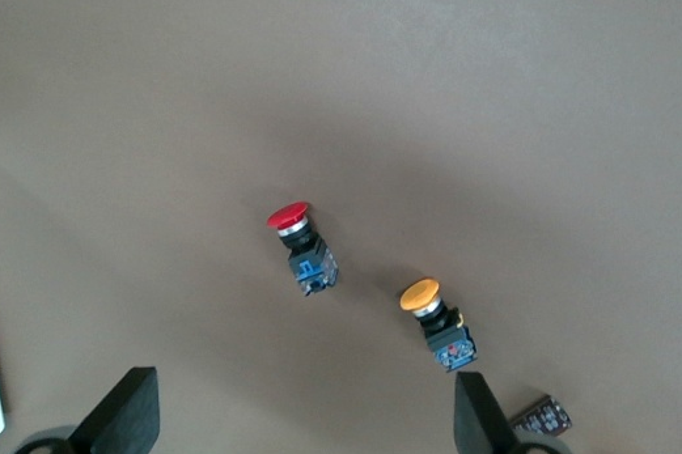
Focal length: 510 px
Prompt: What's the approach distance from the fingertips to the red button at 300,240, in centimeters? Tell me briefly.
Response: Looks like 27.9 cm.

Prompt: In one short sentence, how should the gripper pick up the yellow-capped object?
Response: Grip it gently across the sides of its body, without pressing on the cap.

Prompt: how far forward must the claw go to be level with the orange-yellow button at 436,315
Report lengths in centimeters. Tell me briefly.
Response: 27.7 cm or so.

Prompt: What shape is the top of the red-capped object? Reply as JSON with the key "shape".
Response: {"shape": "round"}

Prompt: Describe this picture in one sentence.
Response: Two push buttons, one with a red cap and one with a yellow cap, lie on a plain greyish surface, with a dark printed object partly hidden behind one of the two black gripper fingers at the bottom.

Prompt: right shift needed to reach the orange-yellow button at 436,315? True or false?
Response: True

